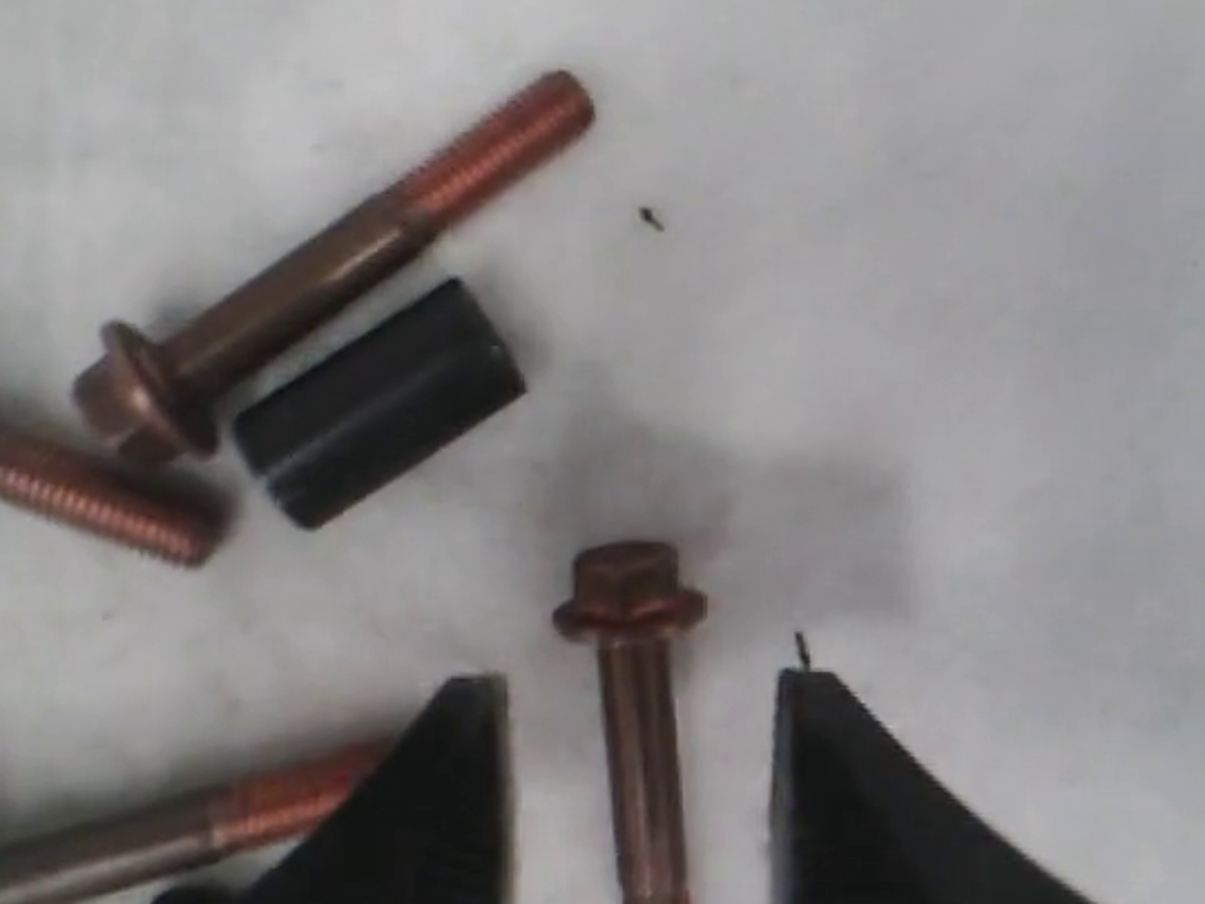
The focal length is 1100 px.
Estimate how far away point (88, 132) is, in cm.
14.3
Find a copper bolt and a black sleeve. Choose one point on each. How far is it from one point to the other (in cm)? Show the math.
Copper bolt: at (641, 777), depth ≈ 14.4 cm
Black sleeve: at (378, 402), depth ≈ 13.3 cm
Offset across the image ≈ 5.8 cm
Depth offset = 14.4 − 13.3 = 1.1 cm
Straight-line distance = √(offset across the image² + depth offset²) = √(5.8² + 1.1²) = 5.9 cm
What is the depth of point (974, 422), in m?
0.16
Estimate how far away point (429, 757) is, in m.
0.10
